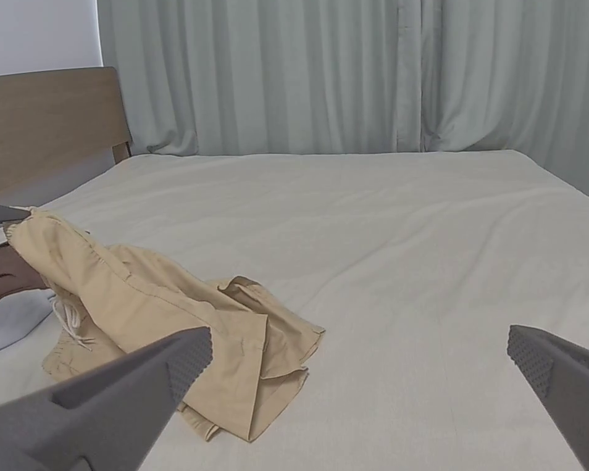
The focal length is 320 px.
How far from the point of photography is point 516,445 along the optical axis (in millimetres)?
275

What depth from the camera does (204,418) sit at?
0.38m

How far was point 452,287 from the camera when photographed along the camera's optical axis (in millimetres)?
527

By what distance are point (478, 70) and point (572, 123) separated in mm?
556

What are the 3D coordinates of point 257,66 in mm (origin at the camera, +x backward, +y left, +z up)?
(-1336, 194, 756)

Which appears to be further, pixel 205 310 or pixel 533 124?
pixel 533 124

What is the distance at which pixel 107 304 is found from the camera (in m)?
0.42

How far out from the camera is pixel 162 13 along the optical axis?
1.25 m

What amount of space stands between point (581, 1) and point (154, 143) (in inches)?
85.77

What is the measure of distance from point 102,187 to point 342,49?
1149mm

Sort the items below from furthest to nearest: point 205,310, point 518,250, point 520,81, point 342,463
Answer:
point 520,81 > point 518,250 > point 205,310 > point 342,463

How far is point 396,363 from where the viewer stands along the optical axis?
0.42 m

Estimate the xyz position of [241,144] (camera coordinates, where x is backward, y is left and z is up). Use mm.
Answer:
(-1522, 266, 434)

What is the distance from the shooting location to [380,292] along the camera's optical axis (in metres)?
0.55

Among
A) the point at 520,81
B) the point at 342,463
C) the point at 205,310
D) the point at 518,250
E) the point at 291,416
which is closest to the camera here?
the point at 342,463

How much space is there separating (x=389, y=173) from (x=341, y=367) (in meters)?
0.84

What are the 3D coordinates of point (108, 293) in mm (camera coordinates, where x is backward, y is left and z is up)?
(-426, 255, -86)

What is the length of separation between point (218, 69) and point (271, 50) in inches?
11.04

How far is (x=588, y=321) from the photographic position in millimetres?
377

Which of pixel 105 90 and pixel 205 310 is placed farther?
pixel 105 90

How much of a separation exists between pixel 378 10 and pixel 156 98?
1.13 meters

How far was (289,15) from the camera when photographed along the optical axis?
117.3 centimetres

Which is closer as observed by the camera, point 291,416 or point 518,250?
point 291,416
